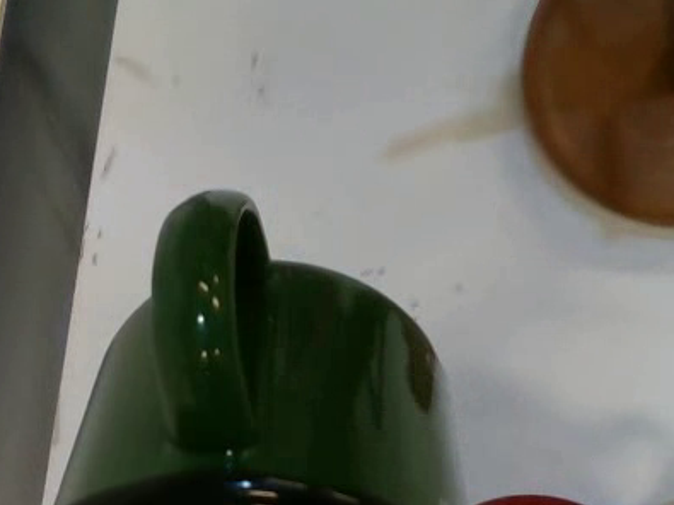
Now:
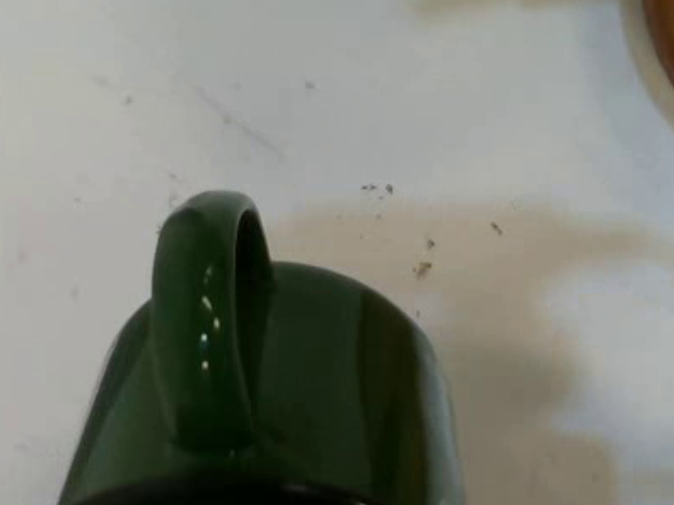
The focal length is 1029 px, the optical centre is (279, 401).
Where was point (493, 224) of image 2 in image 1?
[457, 284]
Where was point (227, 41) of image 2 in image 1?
[261, 190]
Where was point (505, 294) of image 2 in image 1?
[470, 332]
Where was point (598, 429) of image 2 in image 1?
[548, 419]
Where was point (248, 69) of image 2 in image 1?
[276, 206]
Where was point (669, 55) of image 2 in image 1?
[553, 154]
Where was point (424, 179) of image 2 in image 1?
[404, 262]
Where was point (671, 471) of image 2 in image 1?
[606, 442]
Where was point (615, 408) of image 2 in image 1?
[558, 402]
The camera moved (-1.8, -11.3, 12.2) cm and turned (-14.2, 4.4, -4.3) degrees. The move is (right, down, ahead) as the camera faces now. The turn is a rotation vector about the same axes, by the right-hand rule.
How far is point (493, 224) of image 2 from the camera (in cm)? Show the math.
In image 1: (457, 284)
Lens distortion: small
Corrected for the turn = (457, 284) rotated by (14.2, -4.4, 4.3) degrees = (403, 27)
Disparity in y = 27 − 224 = -197 px
Pixels from centre = 27 − 401 = -374 px
Depth = (focal length × move down − pixels from centre × move ahead) / disparity = (1029 × (-11.3) − (-374) × 12.2) / (-197) = (-11627.7 − (-4562.8)) / (-197) = -7064.9 / (-197) = 35.9 cm
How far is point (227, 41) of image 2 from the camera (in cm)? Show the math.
In image 1: (261, 190)
Lens distortion: small
Corrected for the turn = (261, 190) rotated by (14.2, -4.4, 4.3) degrees = (204, -102)
Disparity in y = -102 − 41 = -143 px
Pixels from centre = -102 − 401 = -503 px
Depth = (focal length × move down − pixels from centre × move ahead) / disparity = (1029 × (-11.3) − (-503) × 12.2) / (-143) = (-11627.7 − (-6136.6)) / (-143) = -5491.1 / (-143) = 38.4 cm
